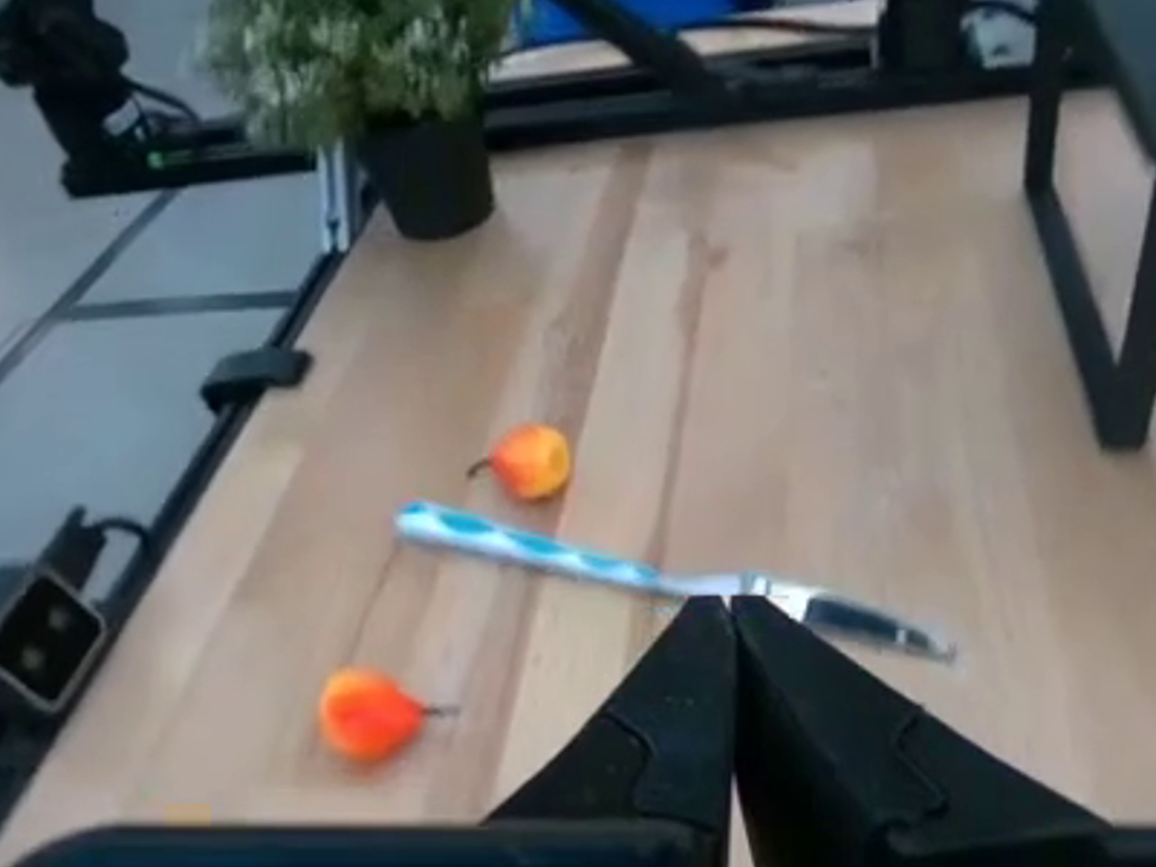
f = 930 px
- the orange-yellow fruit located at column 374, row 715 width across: 3 centimetres
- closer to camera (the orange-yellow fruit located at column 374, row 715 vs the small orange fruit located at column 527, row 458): the orange-yellow fruit
